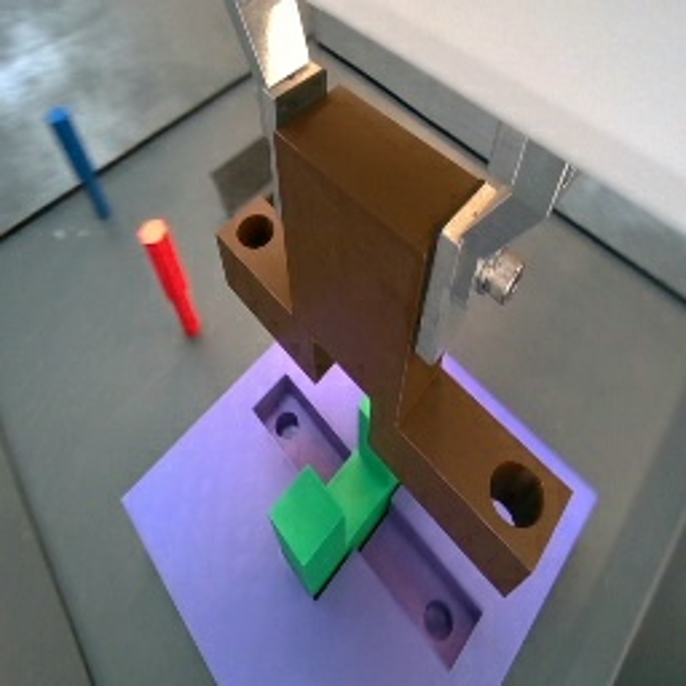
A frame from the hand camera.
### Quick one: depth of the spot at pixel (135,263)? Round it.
46 cm

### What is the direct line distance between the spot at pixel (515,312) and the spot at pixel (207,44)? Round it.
49 cm

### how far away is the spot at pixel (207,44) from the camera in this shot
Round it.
59 cm

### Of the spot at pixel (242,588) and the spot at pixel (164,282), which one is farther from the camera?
the spot at pixel (164,282)

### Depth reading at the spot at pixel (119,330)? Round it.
42 cm

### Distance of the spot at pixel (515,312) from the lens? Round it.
41 cm

